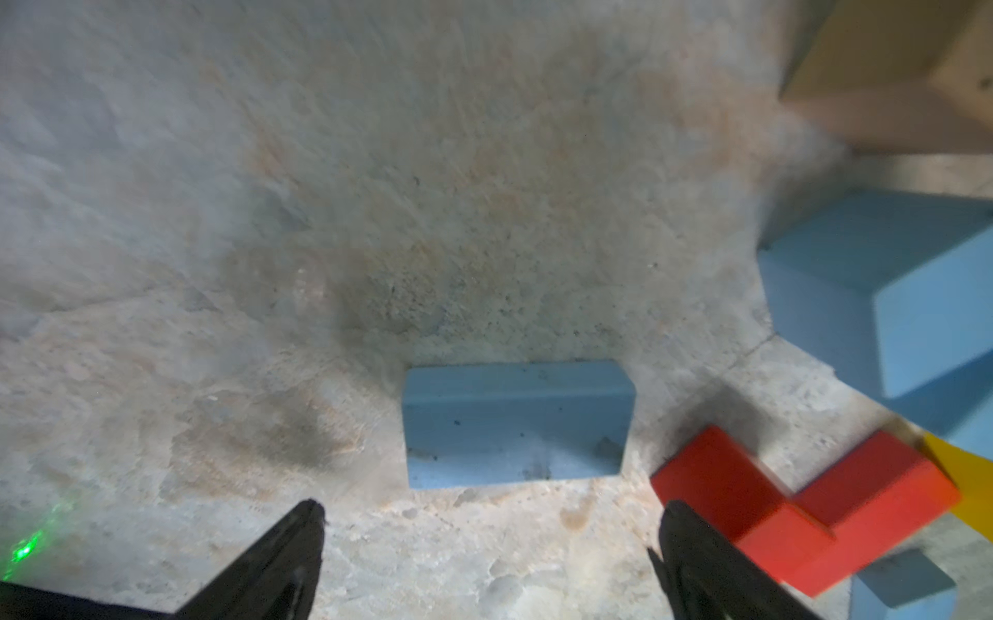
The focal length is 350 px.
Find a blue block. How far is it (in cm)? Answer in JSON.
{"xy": [498, 422], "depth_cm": 9.0}
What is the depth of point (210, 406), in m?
0.10
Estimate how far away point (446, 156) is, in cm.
7.9
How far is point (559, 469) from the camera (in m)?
0.10
